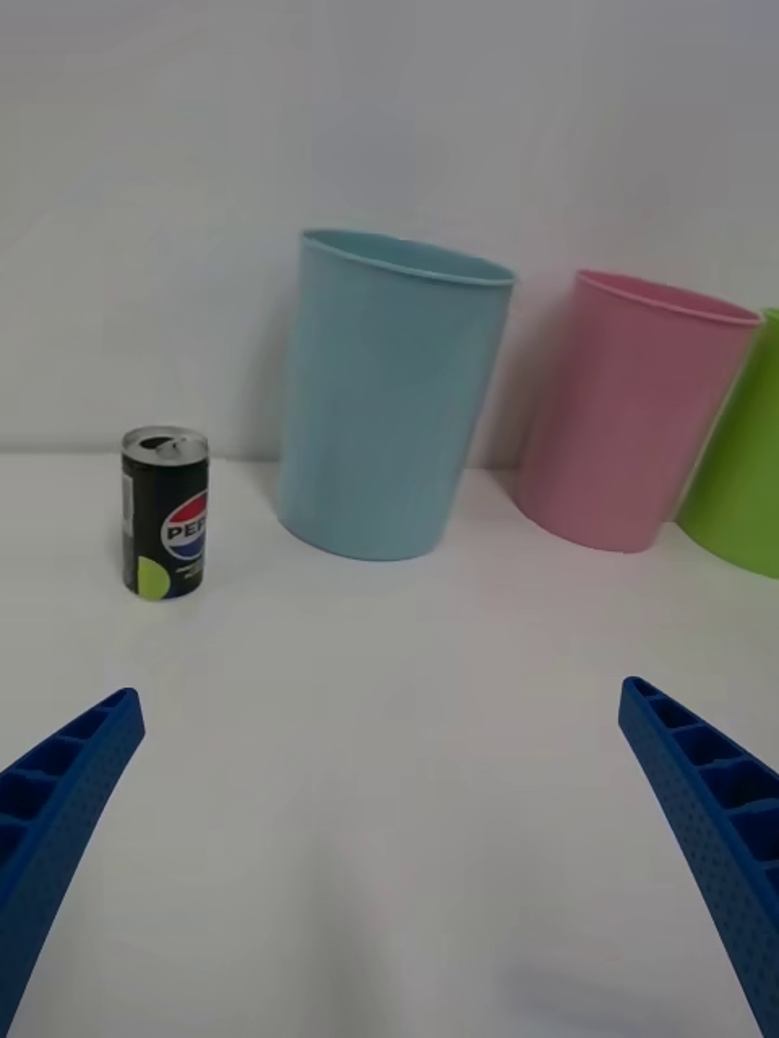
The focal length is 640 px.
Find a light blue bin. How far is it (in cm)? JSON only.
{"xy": [390, 394], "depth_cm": 43.7}
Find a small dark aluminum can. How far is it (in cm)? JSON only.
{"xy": [166, 513], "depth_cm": 38.4}
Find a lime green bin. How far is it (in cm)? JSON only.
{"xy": [739, 471], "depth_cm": 60.6}
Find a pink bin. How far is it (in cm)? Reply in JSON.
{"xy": [633, 412], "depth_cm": 53.4}
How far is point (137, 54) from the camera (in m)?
0.446
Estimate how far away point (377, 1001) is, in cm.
24.1
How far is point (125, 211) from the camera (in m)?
0.491
